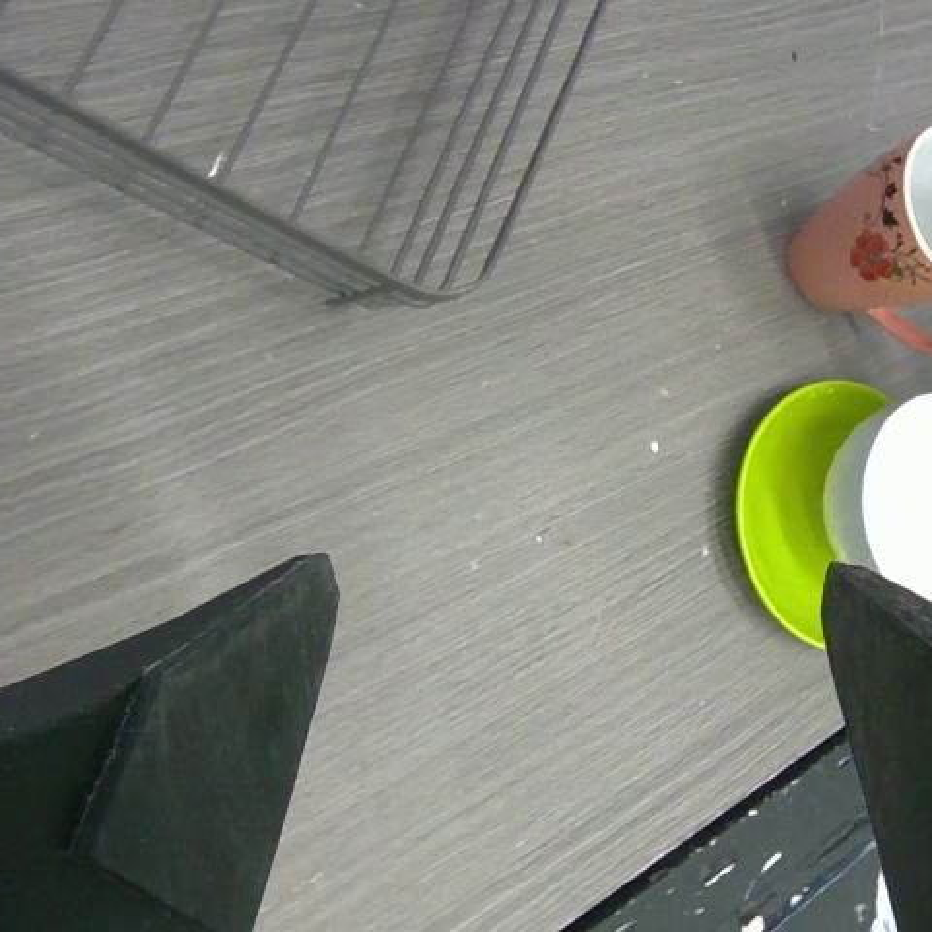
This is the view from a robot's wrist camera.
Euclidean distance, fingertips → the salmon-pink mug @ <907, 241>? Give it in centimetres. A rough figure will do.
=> around 32 centimetres
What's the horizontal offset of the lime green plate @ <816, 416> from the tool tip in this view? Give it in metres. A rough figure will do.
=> right: 0.13 metres
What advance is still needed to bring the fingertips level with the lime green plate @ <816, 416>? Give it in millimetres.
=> around 245 millimetres
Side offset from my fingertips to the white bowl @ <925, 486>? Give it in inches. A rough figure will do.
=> right: 7 inches
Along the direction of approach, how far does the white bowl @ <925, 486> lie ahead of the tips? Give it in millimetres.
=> around 187 millimetres
